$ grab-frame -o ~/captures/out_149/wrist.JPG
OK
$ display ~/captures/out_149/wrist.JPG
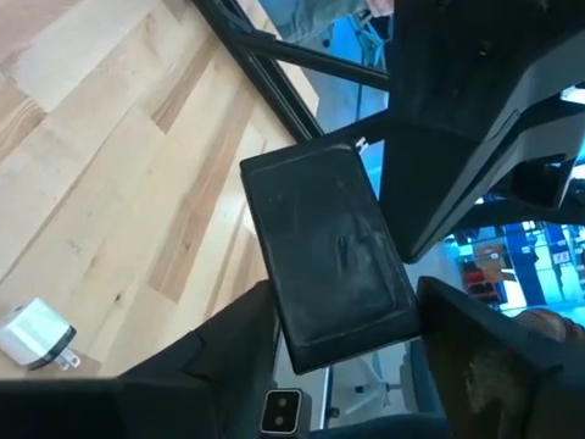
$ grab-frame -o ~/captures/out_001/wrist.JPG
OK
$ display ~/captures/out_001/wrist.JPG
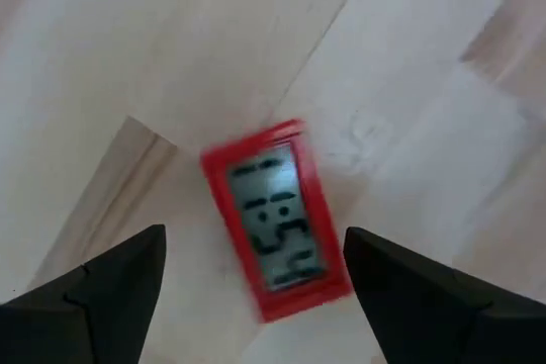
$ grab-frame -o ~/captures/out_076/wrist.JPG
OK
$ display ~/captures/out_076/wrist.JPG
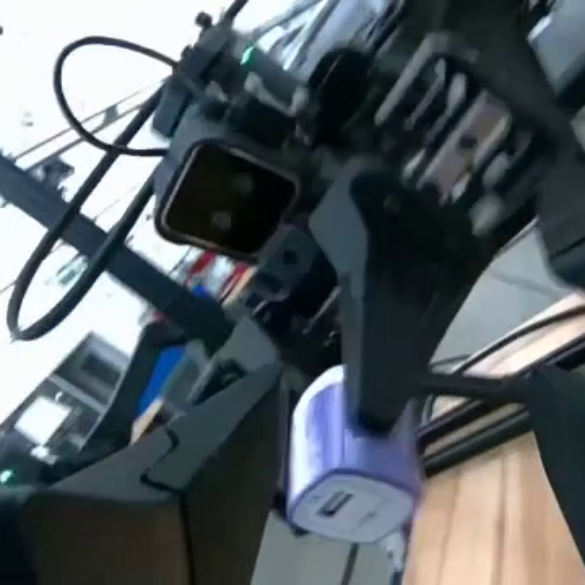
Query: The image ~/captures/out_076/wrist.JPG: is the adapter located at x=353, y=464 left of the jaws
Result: Yes
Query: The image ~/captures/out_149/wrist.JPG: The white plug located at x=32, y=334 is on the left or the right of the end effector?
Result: Left
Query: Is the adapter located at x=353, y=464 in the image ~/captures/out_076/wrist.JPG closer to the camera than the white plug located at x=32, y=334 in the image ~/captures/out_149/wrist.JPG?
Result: Yes
